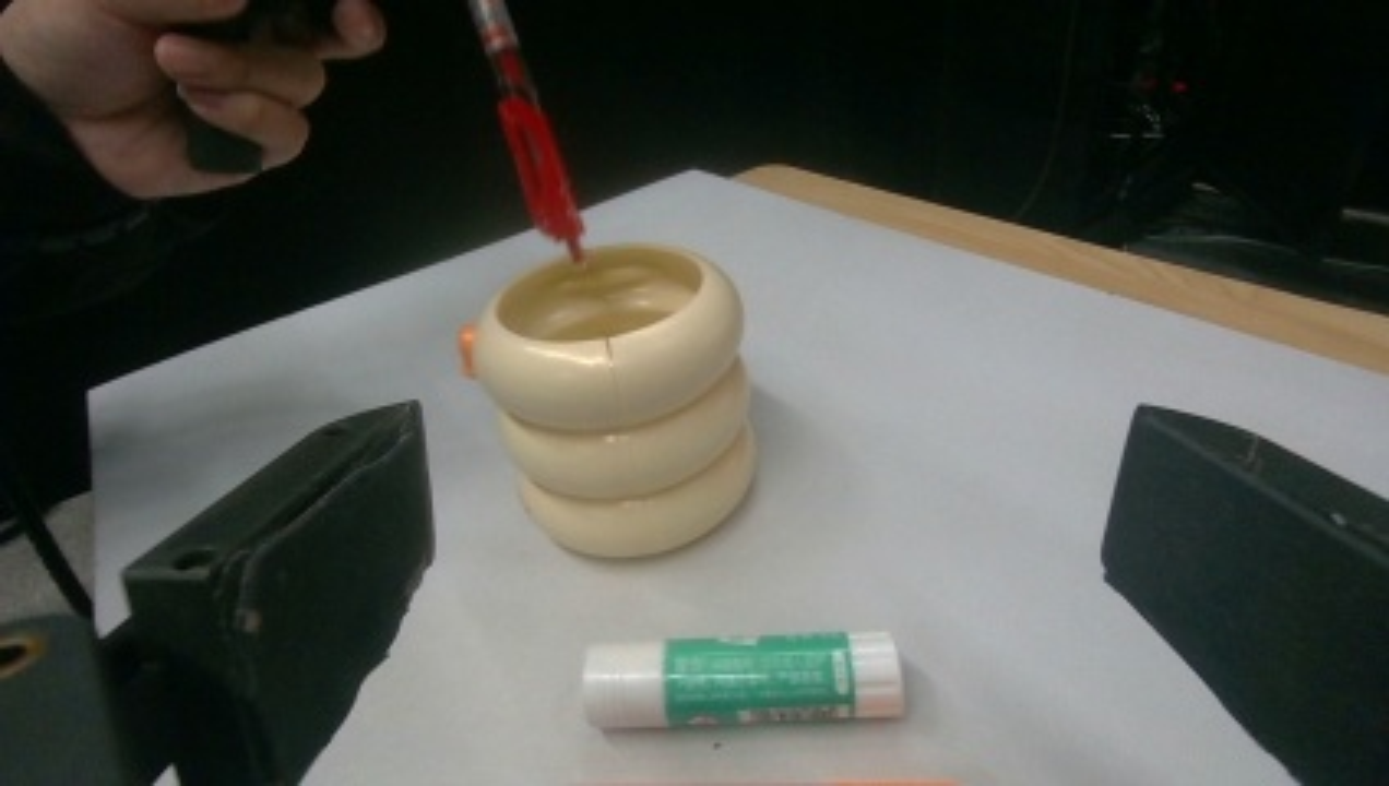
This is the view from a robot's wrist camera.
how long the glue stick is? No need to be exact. 4 inches
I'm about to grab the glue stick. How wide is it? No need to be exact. 1 inch
